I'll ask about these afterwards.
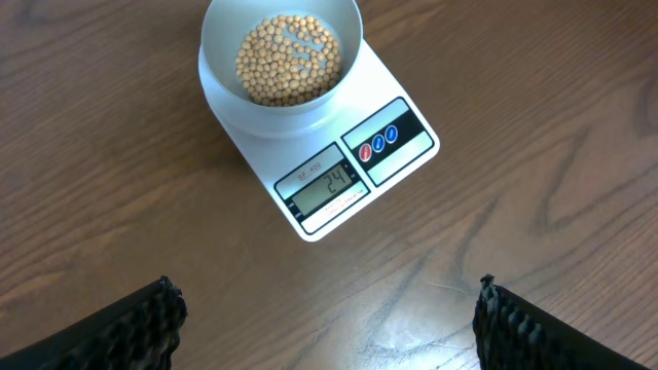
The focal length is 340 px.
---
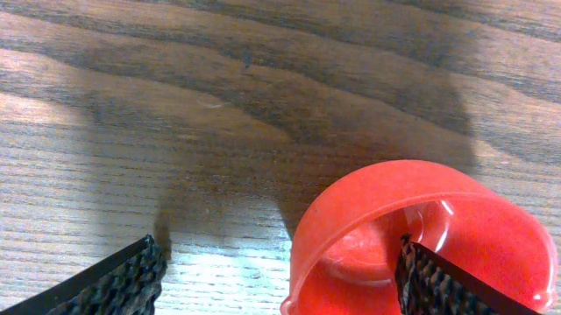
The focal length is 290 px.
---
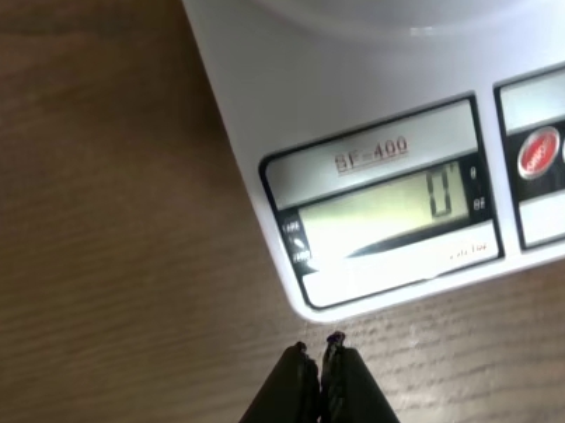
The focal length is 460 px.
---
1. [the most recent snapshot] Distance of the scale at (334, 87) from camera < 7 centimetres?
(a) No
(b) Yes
a
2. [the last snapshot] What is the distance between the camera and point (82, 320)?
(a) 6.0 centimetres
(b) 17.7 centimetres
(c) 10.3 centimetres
b
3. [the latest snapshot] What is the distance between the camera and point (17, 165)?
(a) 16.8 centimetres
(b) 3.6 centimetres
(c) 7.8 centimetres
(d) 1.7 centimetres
a
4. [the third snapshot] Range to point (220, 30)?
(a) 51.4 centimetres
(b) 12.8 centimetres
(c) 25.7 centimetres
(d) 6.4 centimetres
b
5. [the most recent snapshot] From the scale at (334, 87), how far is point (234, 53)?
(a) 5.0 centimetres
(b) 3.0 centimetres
b
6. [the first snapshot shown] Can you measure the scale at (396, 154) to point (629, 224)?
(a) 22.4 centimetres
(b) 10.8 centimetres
a
